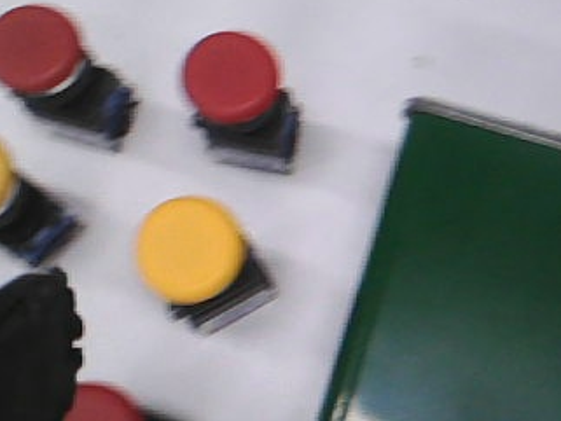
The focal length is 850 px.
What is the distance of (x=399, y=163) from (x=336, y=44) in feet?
0.36

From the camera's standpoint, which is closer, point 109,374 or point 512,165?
point 512,165

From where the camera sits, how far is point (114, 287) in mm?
377

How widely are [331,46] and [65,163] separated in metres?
0.13

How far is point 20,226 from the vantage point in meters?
0.35

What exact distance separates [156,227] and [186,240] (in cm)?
1.2

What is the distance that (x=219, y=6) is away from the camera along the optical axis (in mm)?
411

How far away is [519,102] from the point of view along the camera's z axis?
1.239 ft

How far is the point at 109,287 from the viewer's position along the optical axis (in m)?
0.38

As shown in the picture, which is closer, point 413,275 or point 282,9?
point 413,275

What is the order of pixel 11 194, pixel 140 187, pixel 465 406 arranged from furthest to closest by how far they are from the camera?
1. pixel 140 187
2. pixel 11 194
3. pixel 465 406

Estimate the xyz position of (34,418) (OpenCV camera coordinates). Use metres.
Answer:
(-0.026, 0.022, 0.098)

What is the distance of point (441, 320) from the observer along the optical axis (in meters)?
0.29

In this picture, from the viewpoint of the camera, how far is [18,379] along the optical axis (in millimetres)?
94

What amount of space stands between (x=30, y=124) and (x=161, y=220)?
0.13 m

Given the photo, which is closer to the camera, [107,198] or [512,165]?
[512,165]

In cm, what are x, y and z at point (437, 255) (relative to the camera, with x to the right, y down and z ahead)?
(5.4, 1.6, 29.5)

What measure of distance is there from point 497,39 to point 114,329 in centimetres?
21.3

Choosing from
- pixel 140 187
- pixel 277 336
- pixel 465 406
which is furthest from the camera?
pixel 140 187

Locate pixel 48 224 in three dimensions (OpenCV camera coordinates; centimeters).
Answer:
(-9.3, 0.5, 35.8)

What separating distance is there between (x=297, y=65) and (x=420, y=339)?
160 millimetres

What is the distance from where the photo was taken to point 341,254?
1.206ft

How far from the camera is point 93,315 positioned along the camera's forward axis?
0.37 meters
